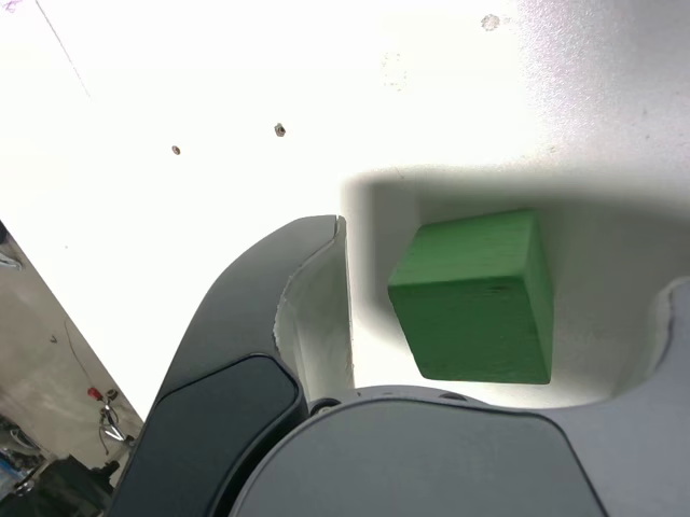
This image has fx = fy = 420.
Operator: Along the viewing direction, how far away is the green cube at <474, 296>? I need it in mm. Digits only.
Robot: 117
Operator: closest to cam between the point at <245, 19> and the point at <245, 140>?
Robot: point at <245, 19>
Operator: Distance, the point at <245, 140> to the green cube at <474, 296>? I need it in mm. Digits only.
Robot: 110
Operator: Work out whether the point at <156, 214> or the point at <278, 357> is the more distant one.
Robot: point at <156, 214>
Operator: Range to the point at <556, 329>? I need it in mm. Digits only.
Robot: 157
